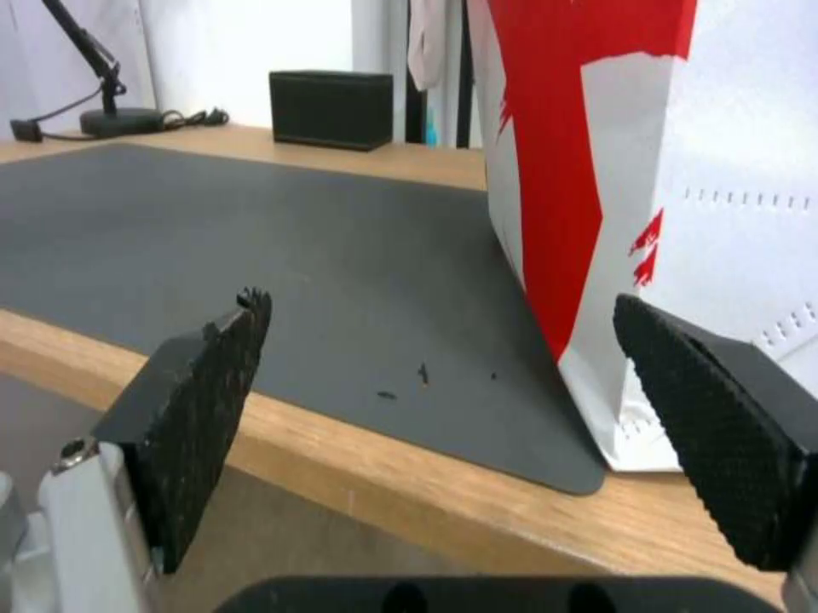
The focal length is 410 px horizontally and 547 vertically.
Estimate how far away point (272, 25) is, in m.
0.85
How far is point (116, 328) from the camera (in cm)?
30.6
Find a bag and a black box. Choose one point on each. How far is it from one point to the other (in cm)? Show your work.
Bag: pixel (648, 126), depth ≈ 15.2 cm
Black box: pixel (328, 109), depth ≈ 73.2 cm
Gap in the image plane ≈ 31.9 cm
Depth gap = 73.2 - 15.2 = 58.0 cm
Straight-line distance = √(gap in the image plane² + depth gap²) = √(31.9² + 58.0²) = 66.2 cm
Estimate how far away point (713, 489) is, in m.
0.09
